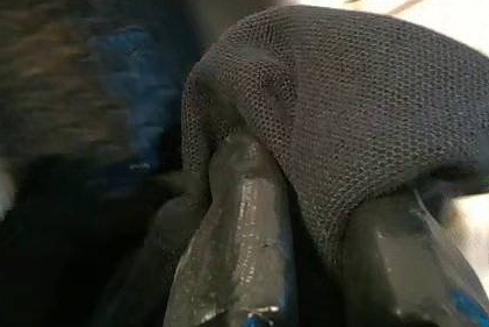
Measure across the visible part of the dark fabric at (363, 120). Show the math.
Real span ~ 3.9 cm
Edges: (313, 237), (406, 22)
Apparent span = sqrt((406 - 313)**2 + (237 - 22)**2) = 234 px
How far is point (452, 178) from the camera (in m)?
0.072
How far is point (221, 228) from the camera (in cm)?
6.6
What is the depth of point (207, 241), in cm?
6.6
